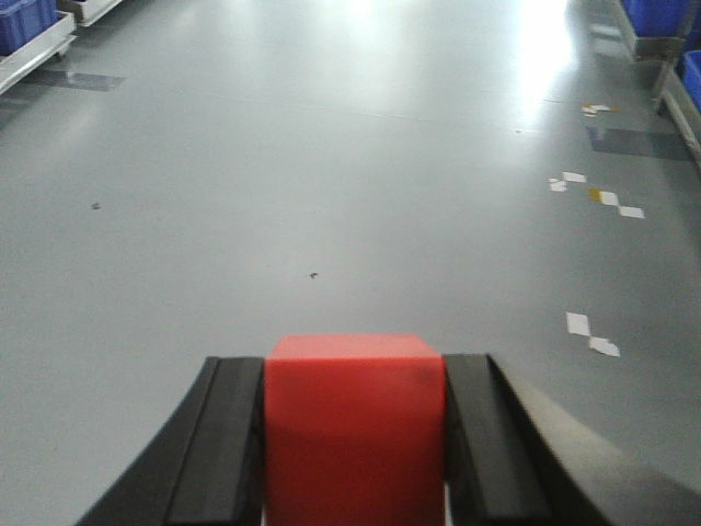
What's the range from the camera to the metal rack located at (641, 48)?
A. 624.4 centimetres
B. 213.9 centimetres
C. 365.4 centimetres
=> B.
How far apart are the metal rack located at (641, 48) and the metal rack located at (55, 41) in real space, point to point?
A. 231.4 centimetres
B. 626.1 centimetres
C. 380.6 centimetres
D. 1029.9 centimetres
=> A.
